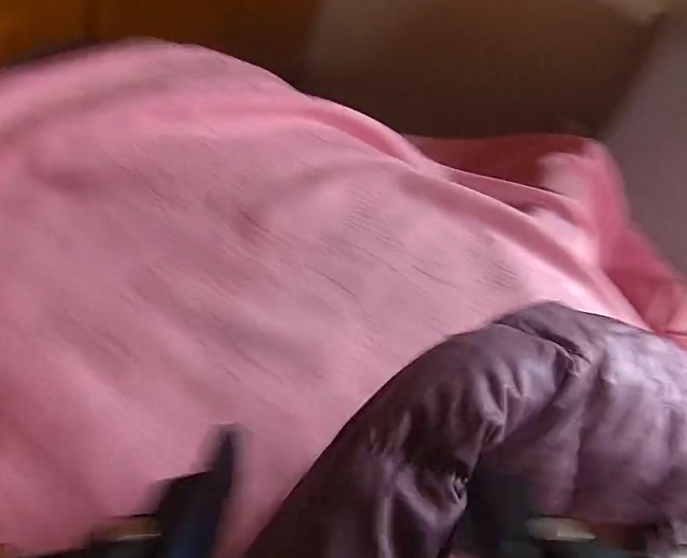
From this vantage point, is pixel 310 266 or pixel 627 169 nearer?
pixel 310 266

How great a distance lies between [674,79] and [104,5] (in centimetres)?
108.7

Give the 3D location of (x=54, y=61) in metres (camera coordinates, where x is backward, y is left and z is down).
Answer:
(-0.390, 0.286, -0.223)

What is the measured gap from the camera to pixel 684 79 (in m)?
0.744

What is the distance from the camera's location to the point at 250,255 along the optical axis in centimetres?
33.5

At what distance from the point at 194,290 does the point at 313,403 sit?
106 millimetres

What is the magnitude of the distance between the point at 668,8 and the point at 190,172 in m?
1.163

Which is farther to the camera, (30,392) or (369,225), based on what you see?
(369,225)

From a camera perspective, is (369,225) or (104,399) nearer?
(104,399)

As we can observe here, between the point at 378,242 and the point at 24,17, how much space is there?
68.9 centimetres

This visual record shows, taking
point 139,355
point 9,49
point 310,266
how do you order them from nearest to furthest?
point 139,355 → point 310,266 → point 9,49

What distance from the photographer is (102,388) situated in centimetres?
24.2

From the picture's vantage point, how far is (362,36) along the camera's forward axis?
1286 mm

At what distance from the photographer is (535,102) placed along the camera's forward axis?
1135 millimetres

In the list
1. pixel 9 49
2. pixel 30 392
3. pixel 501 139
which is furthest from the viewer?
pixel 501 139

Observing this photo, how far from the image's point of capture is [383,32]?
49.19 inches

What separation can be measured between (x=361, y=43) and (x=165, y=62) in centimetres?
99.4

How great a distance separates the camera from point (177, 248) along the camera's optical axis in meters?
0.321

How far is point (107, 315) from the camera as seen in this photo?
271 mm

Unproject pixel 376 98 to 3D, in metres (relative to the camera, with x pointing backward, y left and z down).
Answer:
(-1.358, -0.097, -0.531)

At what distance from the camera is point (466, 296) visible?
372 mm

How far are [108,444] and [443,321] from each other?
0.238 m

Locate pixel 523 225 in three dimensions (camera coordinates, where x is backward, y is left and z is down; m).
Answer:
(-0.467, -0.181, -0.056)
